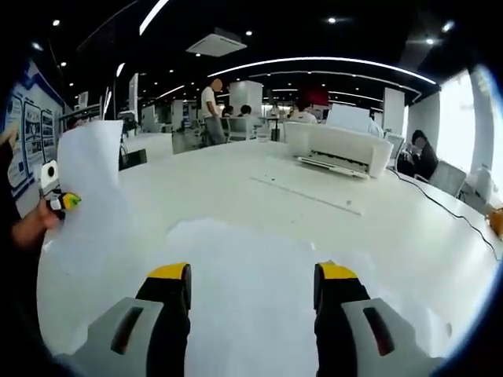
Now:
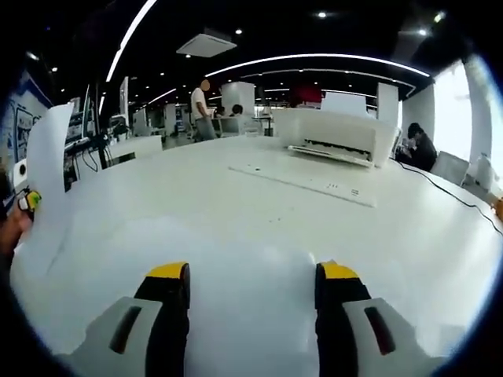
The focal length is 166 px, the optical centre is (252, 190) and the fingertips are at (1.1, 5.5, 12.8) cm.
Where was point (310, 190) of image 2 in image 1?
[313, 199]
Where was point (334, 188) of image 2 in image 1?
[335, 197]
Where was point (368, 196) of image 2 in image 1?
[364, 206]
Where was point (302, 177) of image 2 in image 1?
[306, 186]
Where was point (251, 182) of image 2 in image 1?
[259, 190]
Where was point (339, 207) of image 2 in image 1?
[337, 216]
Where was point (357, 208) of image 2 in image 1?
[353, 217]
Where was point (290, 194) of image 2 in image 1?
[294, 202]
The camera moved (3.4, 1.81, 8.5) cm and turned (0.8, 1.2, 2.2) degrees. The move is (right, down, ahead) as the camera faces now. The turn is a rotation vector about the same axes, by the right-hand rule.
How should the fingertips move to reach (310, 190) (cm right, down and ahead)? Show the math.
In image 1: (313, 199)
Lens distortion: small
Corrected for the turn = (313, 199) rotated by (-0.8, -1.2, -2.2) degrees = (309, 199)
Shift in y = 199 − 190 = 9 px, too small to triangulate
Depth ≈ 25.4 cm
Right of the camera ≈ 9.4 cm
Down from the camera ≈ -0.1 cm
From the fingertips = (right, down, depth) − fingertips = (9.4, -0.1, 25.4) − (1.1, 5.5, 12.8) = (8.3, -5.6, 12.6) cm
Would the fingertips close on that exact spot? no
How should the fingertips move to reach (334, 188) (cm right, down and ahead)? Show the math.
In image 1: (335, 197)
Lens distortion: small
Corrected for the turn = (335, 197) rotated by (-0.8, -1.2, -2.2) degrees = (331, 196)
Shift in y = 196 − 188 = 8 px, too small to triangulate
Depth ≈ 26.1 cm
Right of the camera ≈ 14.2 cm
Down from the camera ≈ -0.5 cm
From the fingertips = (right, down, depth) − fingertips = (14.2, -0.5, 26.1) − (1.1, 5.5, 12.8) = (13.1, -6.0, 13.3) cm
Would the fingertips close on that exact spot? no
